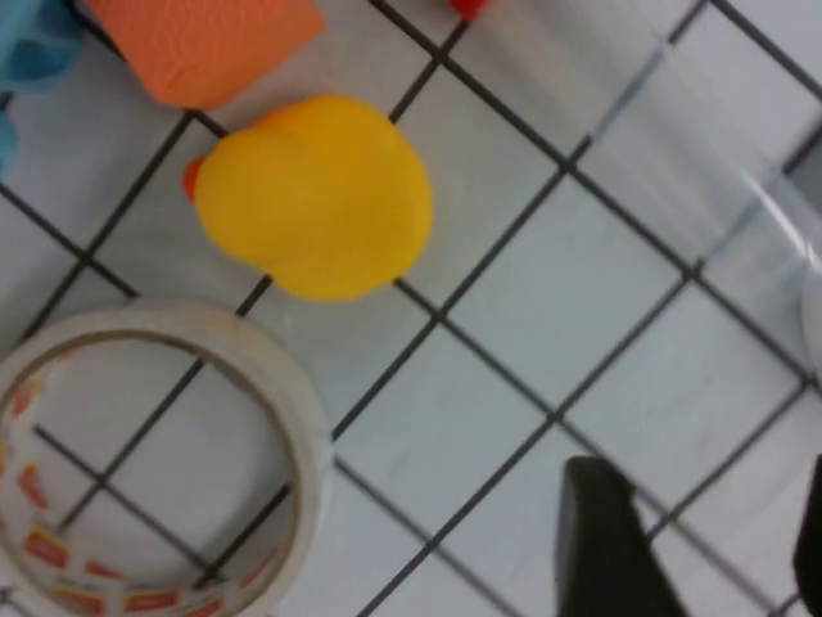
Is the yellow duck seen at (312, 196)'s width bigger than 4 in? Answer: No
